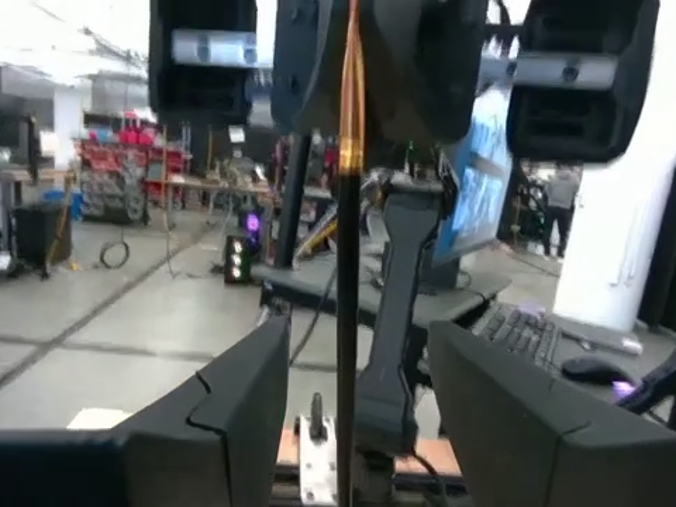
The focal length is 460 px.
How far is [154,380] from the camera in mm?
2366

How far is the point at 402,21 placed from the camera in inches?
4.57

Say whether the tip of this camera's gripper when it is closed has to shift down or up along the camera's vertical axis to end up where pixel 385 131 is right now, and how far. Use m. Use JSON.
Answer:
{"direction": "up", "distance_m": 0.060}

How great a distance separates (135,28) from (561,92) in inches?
225.09

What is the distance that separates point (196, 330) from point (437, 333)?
317.0cm

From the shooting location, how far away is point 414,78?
0.130 m

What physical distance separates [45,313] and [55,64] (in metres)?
3.065

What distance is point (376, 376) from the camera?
515 mm

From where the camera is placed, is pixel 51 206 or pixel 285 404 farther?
pixel 51 206

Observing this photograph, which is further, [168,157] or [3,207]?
[168,157]

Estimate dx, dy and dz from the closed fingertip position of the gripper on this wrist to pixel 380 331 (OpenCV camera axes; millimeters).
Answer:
(44, 70, 421)

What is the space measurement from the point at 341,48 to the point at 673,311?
16.522 feet

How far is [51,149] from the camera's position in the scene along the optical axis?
15.690 feet

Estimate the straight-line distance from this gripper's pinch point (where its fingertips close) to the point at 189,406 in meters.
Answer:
0.053

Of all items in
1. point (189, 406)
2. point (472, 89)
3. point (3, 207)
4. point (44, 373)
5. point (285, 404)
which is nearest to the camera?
point (189, 406)

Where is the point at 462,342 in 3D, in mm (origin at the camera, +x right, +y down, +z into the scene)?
(25, 18, 91)

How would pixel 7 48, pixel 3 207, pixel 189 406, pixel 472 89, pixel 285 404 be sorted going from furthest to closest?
pixel 7 48, pixel 3 207, pixel 472 89, pixel 285 404, pixel 189 406

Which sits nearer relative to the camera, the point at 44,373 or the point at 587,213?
the point at 44,373

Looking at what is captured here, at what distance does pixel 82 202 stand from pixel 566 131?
19.059ft

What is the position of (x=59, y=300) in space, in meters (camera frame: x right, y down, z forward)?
(-2.018, 0.342, 3.200)

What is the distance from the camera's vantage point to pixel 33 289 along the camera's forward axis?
3322mm

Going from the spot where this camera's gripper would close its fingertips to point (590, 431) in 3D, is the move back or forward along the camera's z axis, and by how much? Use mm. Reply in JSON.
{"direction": "back", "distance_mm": 51}

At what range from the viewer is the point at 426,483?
576mm

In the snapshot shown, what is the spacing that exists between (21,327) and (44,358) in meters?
0.472

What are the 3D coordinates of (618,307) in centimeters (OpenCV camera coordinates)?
(220.1, 42.6, 364.8)

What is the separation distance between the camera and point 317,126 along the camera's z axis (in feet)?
0.499

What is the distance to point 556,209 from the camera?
5312 millimetres
